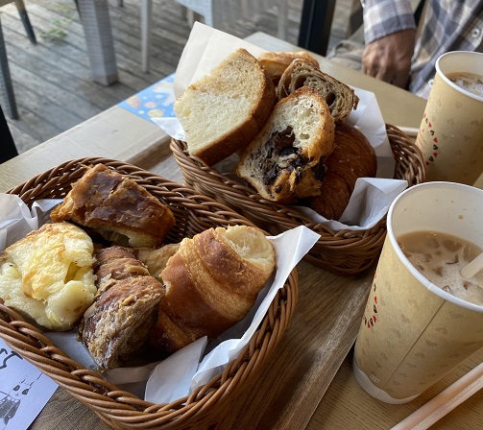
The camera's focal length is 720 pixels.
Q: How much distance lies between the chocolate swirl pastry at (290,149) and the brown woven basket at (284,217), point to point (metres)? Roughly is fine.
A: My estimate is 0.06 meters.
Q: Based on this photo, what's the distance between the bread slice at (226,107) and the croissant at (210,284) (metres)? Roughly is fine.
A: Around 0.19 meters, point to point.
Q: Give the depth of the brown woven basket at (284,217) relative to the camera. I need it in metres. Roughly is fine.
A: It's about 0.58 meters away.
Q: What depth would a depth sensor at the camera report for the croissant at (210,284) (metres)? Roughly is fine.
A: That's 0.51 meters.
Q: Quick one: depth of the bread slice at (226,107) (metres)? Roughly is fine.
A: About 0.63 meters.
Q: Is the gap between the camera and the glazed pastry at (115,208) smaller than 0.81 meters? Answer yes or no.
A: Yes.
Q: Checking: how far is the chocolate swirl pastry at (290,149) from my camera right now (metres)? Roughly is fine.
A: Roughly 0.60 meters from the viewpoint.
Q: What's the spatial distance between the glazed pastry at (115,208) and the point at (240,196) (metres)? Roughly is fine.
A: It's about 0.10 meters.
